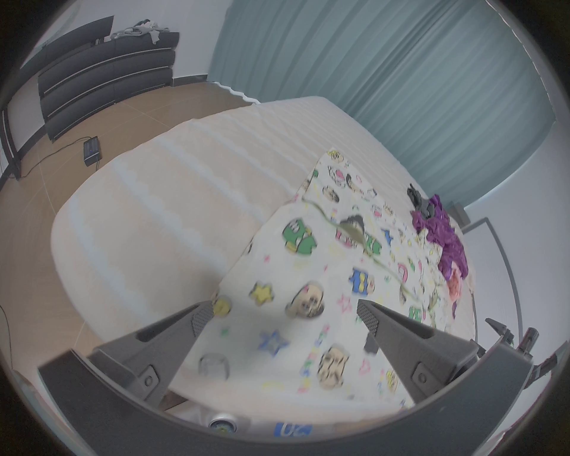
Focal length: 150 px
The spot at (389, 141) lies at roughly 1148 millimetres from the camera.
The distance between the lens and the spot at (322, 188) is 267 millimetres.
The range from the camera to the spot at (210, 279) is 127 millimetres.
Between the spot at (206, 275) and the spot at (193, 151), the one that comes first in depth is the spot at (206, 275).
Seen from the camera, the spot at (273, 181) lies at a depth of 229 millimetres.
In this image, the depth of the spot at (366, 162) is roughly 492 millimetres.
